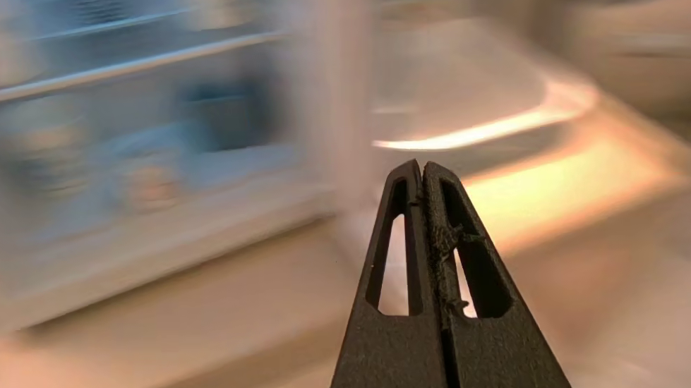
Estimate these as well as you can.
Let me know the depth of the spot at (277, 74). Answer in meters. 0.471 m
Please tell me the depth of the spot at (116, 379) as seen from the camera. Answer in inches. 16.9 in
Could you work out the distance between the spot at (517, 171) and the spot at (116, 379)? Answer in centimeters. 52.0 cm
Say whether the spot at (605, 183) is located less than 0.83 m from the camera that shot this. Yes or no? yes
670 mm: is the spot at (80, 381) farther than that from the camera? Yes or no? no
